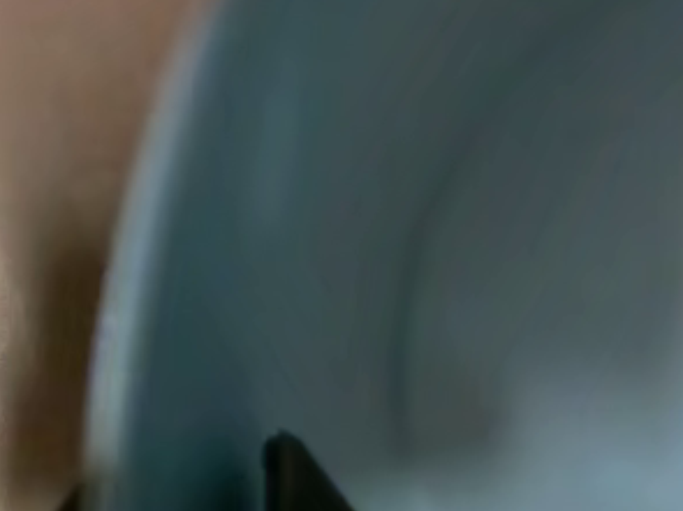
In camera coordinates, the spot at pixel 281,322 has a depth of 10.8 cm.
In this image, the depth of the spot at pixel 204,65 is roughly 10.1 cm.
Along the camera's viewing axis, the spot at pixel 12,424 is 9.9 cm out.
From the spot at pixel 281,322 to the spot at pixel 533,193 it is 4.4 cm.
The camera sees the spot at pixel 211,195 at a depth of 10.4 cm.
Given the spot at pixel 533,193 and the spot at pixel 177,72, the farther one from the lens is the spot at pixel 533,193.
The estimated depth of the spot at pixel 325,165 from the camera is 10.8 cm.
